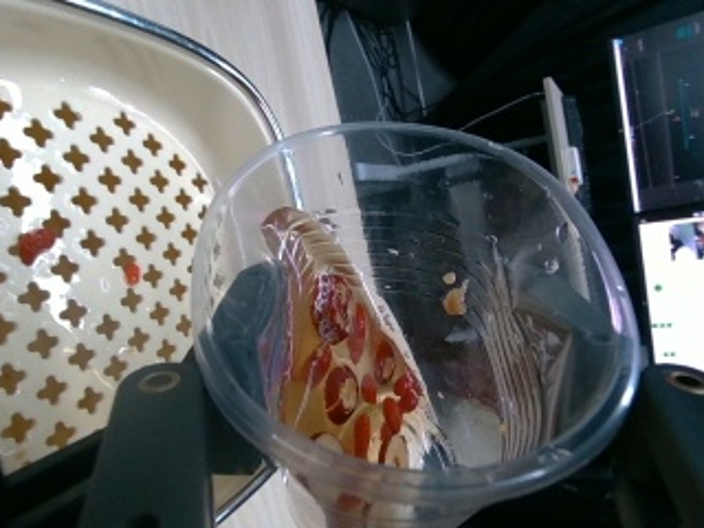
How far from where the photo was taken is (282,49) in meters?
0.418

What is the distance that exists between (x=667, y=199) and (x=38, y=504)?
6.489ft

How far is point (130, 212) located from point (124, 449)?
0.113 m

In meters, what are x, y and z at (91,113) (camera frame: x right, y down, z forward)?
(-0.079, -0.046, 0.143)

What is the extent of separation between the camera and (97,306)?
0.139 metres

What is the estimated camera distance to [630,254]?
5.536 ft

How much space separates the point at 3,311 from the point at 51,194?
34 millimetres

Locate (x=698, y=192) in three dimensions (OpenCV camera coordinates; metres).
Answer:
(1.174, -0.242, 1.613)

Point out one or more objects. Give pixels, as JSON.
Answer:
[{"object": "cup", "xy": [412, 331]}]

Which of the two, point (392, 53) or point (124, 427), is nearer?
point (124, 427)

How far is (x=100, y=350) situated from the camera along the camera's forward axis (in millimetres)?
138

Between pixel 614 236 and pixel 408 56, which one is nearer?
pixel 614 236

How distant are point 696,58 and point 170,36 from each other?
6.363 ft

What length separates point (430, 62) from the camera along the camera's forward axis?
223.4cm

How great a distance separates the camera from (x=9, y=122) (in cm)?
12.3

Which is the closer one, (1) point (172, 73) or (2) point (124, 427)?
(2) point (124, 427)

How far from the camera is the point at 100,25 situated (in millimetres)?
125

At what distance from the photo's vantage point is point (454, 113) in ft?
6.826
